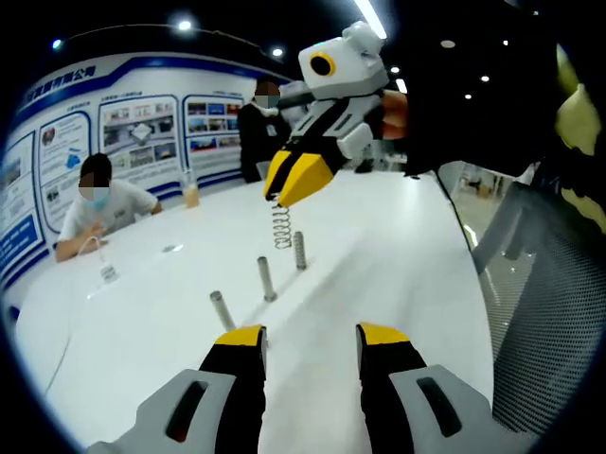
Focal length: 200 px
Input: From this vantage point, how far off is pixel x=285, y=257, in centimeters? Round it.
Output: 34 centimeters
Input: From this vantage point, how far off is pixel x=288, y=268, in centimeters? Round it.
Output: 31 centimeters
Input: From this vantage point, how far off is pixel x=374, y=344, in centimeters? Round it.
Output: 8 centimeters
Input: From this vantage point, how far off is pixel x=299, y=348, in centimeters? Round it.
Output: 17 centimeters
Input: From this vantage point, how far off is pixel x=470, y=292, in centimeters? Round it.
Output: 20 centimeters
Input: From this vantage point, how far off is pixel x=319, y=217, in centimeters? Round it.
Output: 53 centimeters
